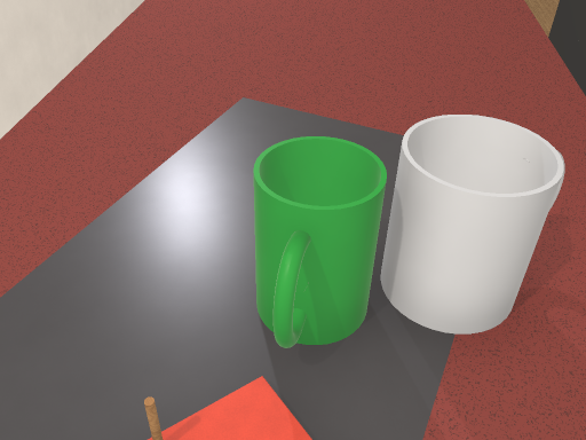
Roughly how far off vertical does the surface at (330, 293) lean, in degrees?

Roughly 0 deg.

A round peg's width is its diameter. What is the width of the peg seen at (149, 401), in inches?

Roughly 0.2 inches.

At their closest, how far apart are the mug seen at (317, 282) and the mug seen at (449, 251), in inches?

Roughly 0.5 inches.

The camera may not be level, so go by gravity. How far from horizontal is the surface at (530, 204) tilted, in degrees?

Roughly 90 deg.

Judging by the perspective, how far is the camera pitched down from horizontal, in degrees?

Roughly 38 deg.

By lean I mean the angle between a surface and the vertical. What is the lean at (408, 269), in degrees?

Roughly 0 deg.

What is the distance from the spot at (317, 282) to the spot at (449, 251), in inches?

Roughly 2.9 inches.

